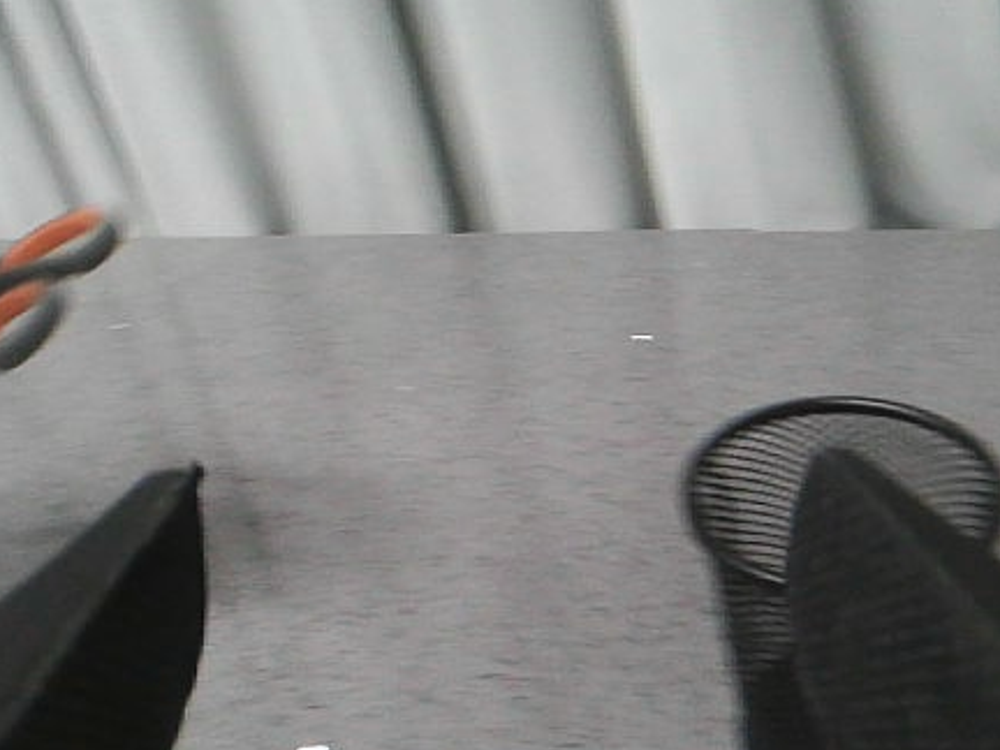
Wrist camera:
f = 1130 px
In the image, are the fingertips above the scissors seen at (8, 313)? no
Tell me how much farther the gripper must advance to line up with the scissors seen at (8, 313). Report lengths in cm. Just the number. 29.3
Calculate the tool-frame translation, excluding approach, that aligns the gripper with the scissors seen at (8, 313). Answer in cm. left 18.1, then down 10.7
